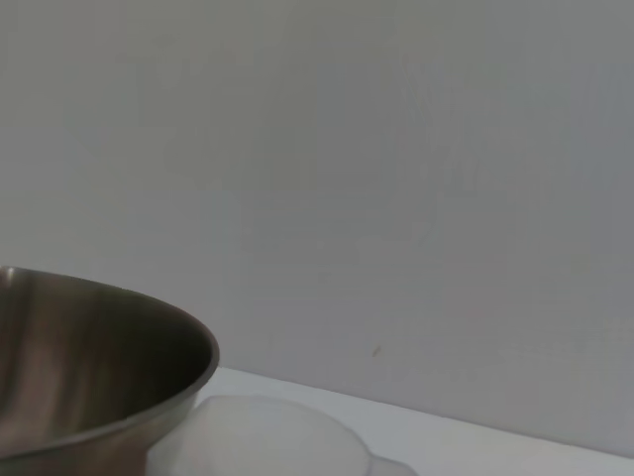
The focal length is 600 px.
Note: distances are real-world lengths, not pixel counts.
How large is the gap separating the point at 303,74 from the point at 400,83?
0.226 feet

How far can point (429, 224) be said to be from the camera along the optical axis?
43.0 cm

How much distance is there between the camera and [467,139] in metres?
0.41

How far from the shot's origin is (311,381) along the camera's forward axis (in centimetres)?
47.6

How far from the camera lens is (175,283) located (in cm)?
48.4

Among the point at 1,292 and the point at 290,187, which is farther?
the point at 290,187

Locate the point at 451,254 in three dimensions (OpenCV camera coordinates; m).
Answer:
(0.092, 0.011, 0.432)

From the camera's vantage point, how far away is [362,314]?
456 millimetres

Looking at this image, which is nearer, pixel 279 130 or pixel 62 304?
pixel 62 304

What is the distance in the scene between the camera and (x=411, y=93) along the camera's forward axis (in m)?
0.41

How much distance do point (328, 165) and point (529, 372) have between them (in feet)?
0.69

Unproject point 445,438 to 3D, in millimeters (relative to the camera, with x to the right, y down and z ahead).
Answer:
(86, 141, 428)

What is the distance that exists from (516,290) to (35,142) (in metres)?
0.39

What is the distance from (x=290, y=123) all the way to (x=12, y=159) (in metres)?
0.24

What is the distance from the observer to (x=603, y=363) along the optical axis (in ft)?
1.40

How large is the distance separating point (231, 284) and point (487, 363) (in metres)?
0.20

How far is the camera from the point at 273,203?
45.1cm

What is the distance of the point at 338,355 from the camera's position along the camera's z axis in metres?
0.47

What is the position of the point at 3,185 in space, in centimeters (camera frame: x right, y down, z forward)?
(-26.4, -4.4, 49.9)

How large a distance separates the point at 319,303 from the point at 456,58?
0.20 metres

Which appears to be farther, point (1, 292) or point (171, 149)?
point (171, 149)
